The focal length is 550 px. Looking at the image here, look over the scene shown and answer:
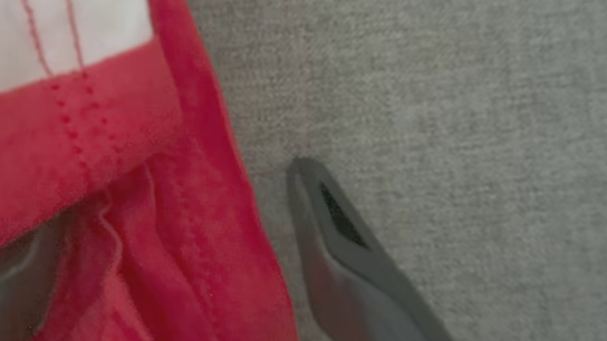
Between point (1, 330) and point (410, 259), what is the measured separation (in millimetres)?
67

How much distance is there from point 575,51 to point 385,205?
0.137 ft

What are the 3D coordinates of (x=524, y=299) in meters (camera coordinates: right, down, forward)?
(0.037, 0.022, 0.102)

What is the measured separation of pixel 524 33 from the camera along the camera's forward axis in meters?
0.102

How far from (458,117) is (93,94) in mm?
62

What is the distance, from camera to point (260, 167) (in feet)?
0.316

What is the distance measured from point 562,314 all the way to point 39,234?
89 millimetres

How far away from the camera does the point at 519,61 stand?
10.1 cm

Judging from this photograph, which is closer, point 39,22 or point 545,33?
point 39,22

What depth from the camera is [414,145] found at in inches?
3.91

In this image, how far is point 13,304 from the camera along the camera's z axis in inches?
2.84

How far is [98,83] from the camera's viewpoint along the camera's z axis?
7.6cm

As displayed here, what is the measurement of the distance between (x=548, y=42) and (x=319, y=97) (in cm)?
4.0

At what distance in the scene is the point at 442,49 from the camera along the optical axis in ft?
0.328

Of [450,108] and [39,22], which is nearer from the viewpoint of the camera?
[39,22]

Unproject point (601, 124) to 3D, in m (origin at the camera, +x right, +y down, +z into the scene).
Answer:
(0.050, -0.008, 0.103)

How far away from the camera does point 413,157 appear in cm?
9.9

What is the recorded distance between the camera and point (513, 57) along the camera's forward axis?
101 mm

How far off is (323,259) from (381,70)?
36 millimetres

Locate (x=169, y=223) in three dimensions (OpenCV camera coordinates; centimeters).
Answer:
(-2.3, 0.9, 9.1)
